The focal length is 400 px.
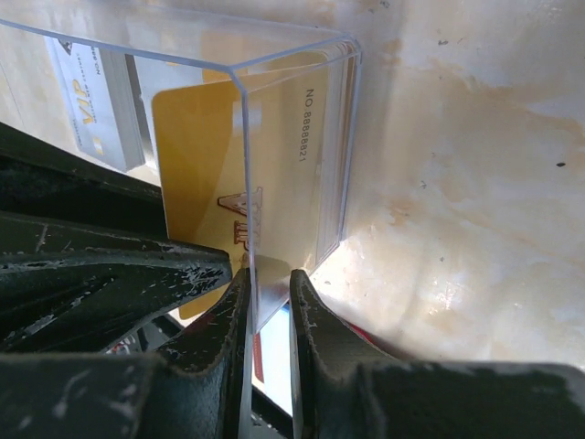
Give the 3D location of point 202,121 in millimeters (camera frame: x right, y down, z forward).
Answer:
(-31, -34, 136)

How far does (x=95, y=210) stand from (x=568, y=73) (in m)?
0.135

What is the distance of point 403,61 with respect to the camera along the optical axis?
12.8 centimetres

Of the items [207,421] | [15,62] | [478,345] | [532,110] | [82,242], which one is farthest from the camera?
[15,62]

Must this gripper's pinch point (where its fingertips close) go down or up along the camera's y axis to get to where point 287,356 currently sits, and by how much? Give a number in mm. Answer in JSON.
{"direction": "down", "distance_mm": 68}

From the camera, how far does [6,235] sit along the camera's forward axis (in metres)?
0.081

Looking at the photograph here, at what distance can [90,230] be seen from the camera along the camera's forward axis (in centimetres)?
9.4

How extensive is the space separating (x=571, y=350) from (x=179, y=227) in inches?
5.46

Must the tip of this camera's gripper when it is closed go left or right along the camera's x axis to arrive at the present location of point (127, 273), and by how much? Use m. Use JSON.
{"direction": "left", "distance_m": 0.033}

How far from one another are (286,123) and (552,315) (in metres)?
0.110

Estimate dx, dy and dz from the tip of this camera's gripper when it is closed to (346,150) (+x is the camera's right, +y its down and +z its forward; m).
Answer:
(0.028, -0.048, 0.003)

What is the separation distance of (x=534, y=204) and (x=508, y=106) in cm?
3.1

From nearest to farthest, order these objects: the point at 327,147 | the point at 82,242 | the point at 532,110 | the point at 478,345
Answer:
the point at 82,242
the point at 532,110
the point at 327,147
the point at 478,345

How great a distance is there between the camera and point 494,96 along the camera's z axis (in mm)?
116

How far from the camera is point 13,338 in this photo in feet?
0.306

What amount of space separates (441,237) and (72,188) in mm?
124

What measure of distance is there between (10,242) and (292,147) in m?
0.076

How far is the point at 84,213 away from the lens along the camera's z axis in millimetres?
116

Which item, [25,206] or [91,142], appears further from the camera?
[91,142]

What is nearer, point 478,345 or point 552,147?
point 552,147

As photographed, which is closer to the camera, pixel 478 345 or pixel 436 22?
pixel 436 22

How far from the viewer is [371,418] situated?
0.034 m

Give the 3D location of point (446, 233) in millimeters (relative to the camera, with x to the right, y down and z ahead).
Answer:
(56, 5, 146)

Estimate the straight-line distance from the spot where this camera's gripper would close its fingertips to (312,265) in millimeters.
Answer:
22

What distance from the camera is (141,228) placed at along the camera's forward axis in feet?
0.402

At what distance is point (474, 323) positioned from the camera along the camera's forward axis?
155 millimetres

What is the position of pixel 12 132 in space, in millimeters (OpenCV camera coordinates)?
(-73, -23, 101)
